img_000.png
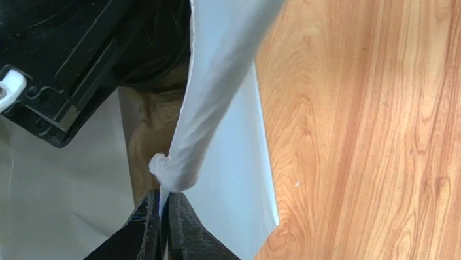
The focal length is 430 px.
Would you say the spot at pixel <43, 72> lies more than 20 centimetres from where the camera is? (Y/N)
N
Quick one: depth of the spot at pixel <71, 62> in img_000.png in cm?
Somewhere near 15 centimetres.
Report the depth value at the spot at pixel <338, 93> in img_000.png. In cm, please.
Somewhere near 36 centimetres.
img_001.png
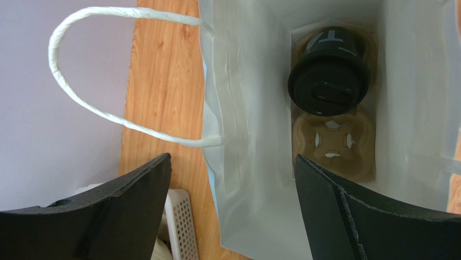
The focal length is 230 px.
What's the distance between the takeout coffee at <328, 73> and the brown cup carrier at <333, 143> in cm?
That's roughly 15 centimetres.
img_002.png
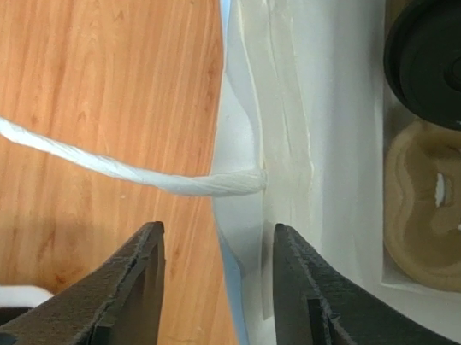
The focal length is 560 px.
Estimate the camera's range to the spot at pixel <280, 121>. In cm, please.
Roughly 17 centimetres.
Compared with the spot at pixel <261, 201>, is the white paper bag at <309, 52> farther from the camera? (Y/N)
Y
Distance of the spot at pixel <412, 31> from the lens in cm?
26 centimetres, roughly.
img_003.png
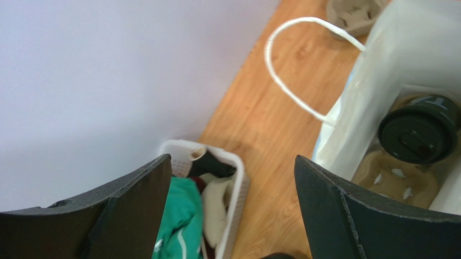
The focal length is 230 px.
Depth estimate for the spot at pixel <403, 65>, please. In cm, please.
33 centimetres or so.
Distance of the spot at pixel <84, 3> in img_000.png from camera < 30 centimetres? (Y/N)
Y
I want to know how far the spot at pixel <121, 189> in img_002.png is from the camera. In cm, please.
Around 46 centimetres.
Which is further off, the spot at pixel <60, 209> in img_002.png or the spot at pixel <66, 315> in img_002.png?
Looks like the spot at pixel <60, 209> in img_002.png.
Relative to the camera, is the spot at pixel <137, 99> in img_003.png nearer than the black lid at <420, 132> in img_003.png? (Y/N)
N
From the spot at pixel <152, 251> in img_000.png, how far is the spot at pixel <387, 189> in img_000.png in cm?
It comes to 30 centimetres.
